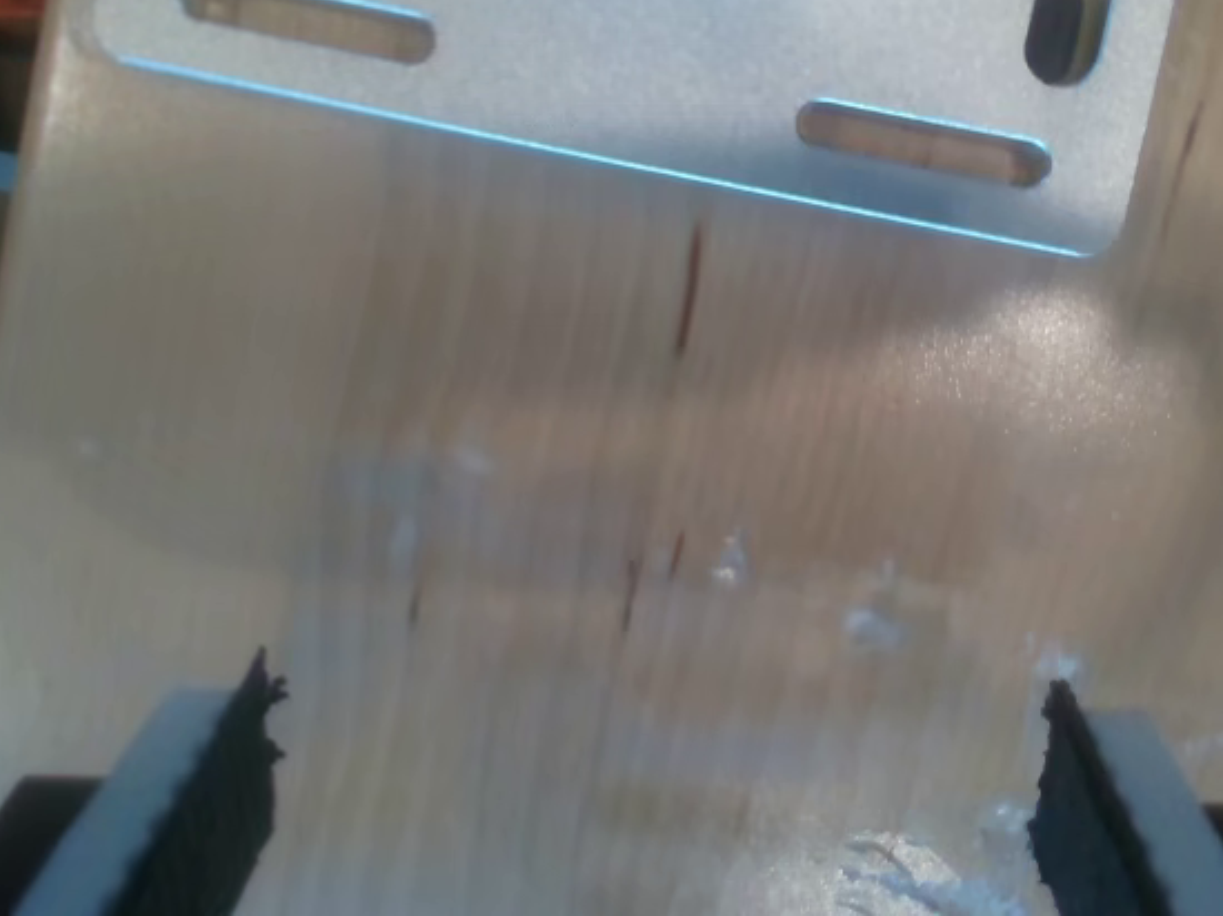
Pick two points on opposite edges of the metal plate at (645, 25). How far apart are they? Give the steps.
Actual span ≈ 12.5 cm
Edge pixels: (107, 51), (1161, 51)
Span in pixels = 1161 − 107 = 1054 px
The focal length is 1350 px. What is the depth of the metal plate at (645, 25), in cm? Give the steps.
Depth = focal length × actual span ÷ span in pixels = 1350 × 12.5 ÷ 1054 = 16.0 cm
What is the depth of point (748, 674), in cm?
17.3
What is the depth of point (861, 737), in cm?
17.4
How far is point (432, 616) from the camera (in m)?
0.172
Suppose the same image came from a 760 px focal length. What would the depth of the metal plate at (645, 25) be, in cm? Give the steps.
Depth = focal length × actual span ÷ span in pixels = 760 × 12.5 ÷ 1054 = 9.0 cm
